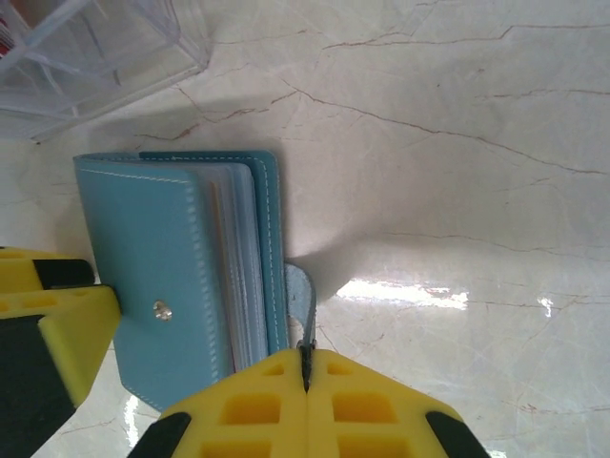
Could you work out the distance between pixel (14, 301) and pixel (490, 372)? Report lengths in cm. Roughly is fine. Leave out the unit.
16

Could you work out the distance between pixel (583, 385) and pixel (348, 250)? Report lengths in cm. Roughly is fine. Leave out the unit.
9

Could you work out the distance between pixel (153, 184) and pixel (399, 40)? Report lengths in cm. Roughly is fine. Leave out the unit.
8

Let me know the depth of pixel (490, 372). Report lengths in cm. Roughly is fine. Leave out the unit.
13

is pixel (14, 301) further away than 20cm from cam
no

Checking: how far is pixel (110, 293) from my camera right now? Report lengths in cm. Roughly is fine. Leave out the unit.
15

